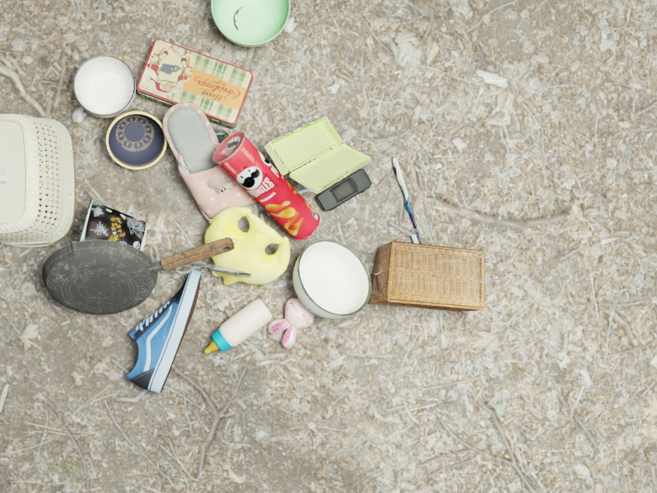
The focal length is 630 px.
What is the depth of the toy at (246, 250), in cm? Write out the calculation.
Opposite edges: (203, 240), (289, 240)
True size across the view: about 16.1 cm
Size in the image = 289 - 203 = 86 px
Distance from the camera = focal length * true size / size in the image = 630 * 16.1 / 86 = 117.9 cm
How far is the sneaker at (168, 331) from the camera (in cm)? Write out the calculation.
Opposite edges: (192, 270), (145, 389)
True size across the view: about 23.9 cm
Size in the image = sqrt((192 - 145)^2 + (389 - 270)^2) = 128 px
Distance from the camera = focal length * true size / size in the image = 630 * 23.9 / 128 = 117.6 cm
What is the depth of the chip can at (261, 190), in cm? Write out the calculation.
Opposite edges: (221, 141), (313, 232)
True size across the view: about 23.6 cm
Size in the image = sqrt((313 - 221)^2 + (232 - 141)^2) = 129 px
Distance from the camera = focal length * true size / size in the image = 630 * 23.6 / 129 = 115.3 cm
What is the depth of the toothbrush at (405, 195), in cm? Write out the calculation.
Opposite edges: (395, 157), (416, 243)
True size across the view: about 17.4 cm
Size in the image = sqrt((416 - 395)^2 + (243 - 157)^2) = 89 px
Distance from the camera = focal length * true size / size in the image = 630 * 17.4 / 89 = 123.2 cm
